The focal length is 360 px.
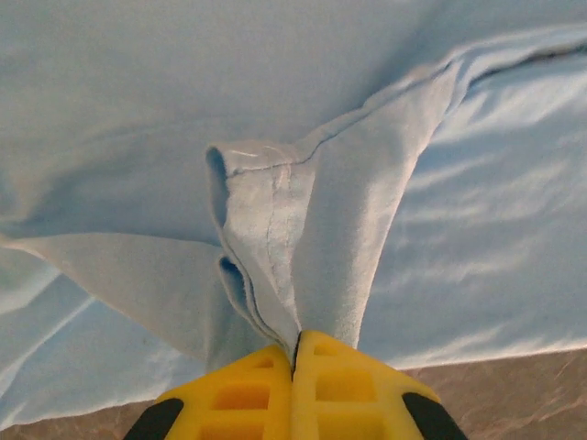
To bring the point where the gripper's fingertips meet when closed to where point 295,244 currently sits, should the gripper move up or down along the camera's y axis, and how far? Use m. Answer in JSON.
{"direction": "up", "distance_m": 0.026}

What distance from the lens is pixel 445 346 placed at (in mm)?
150

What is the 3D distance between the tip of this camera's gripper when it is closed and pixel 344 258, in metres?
0.048

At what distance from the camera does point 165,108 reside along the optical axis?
0.146 meters

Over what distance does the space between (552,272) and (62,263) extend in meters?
0.199

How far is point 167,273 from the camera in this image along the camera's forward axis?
0.144 m

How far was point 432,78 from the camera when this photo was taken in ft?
0.437

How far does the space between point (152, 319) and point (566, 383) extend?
173mm

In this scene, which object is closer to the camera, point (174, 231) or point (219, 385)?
point (219, 385)

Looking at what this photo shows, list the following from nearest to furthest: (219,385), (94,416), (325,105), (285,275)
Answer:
1. (219,385)
2. (285,275)
3. (325,105)
4. (94,416)

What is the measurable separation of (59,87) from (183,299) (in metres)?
0.101

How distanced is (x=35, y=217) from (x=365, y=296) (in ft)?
0.467

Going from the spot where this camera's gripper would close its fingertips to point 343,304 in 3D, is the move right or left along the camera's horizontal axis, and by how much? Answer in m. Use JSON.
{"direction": "right", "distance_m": 0.018}

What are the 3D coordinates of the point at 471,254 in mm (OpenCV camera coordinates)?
(74, 14, 145)

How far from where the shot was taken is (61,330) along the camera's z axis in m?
0.160

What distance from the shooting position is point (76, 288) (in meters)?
0.157

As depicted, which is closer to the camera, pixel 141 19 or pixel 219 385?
pixel 219 385

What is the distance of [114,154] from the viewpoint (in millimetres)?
149

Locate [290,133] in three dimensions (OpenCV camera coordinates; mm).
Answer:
(1, -35, 143)

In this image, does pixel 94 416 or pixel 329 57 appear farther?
pixel 94 416

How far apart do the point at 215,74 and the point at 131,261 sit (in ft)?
0.270

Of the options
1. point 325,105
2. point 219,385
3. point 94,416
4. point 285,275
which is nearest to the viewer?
point 219,385

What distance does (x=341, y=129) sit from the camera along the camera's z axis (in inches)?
5.47

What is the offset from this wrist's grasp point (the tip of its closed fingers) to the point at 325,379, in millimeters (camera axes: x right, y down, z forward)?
(6, -3, -23)

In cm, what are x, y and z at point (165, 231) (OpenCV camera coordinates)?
(-5.2, 0.4, 15.1)

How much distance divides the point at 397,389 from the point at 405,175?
90 millimetres

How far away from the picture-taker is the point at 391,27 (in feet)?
0.449
